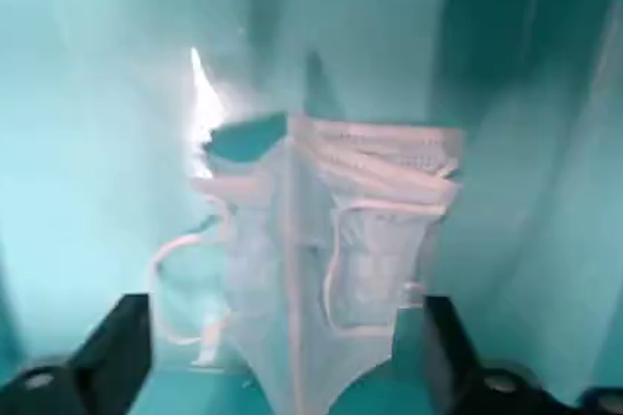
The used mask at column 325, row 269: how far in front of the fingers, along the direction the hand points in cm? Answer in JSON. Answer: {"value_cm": 9.2}
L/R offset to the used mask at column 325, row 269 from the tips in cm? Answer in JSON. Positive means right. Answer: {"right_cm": 0.9}
